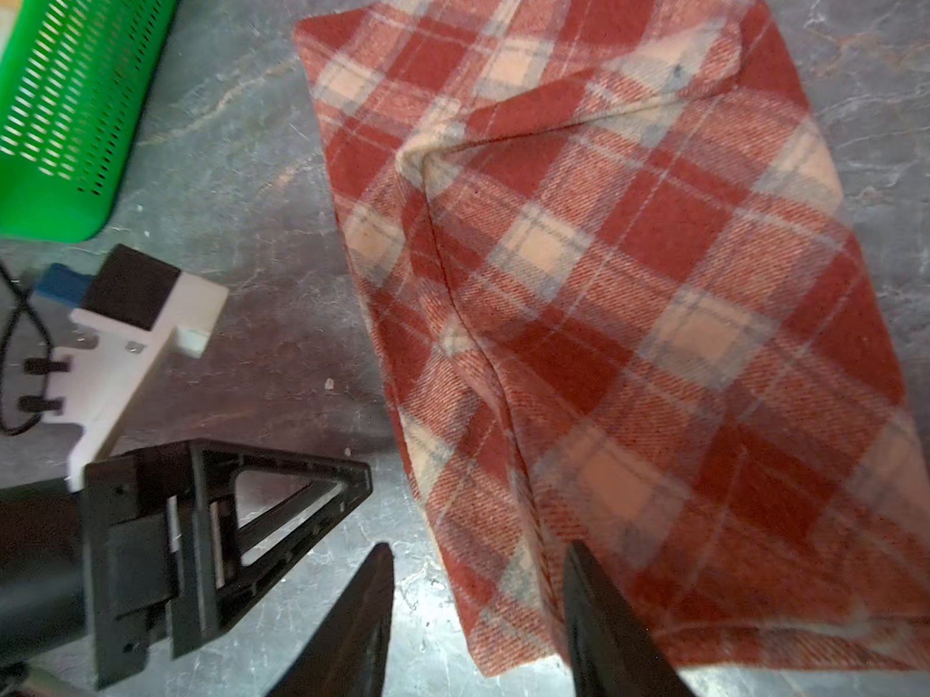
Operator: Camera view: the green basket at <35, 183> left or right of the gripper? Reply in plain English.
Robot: In this image, the green basket at <35, 183> sits on the gripper's left.
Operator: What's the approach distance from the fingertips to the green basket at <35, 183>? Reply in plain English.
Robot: Moving straight along its axis, the tool tip reaches the level of the green basket at <35, 183> after 257mm.
